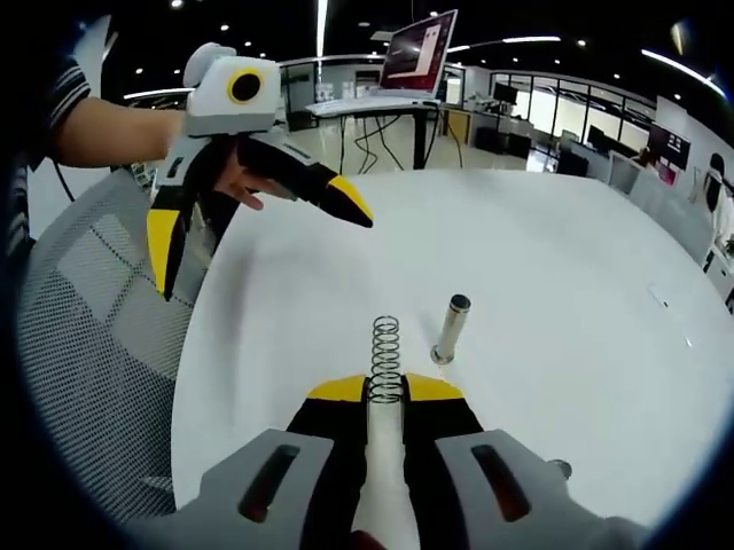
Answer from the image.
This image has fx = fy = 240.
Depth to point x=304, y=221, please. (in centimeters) 31.6 cm
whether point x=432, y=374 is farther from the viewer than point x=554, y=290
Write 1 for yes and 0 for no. 0
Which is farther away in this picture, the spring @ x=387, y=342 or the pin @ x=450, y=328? The spring
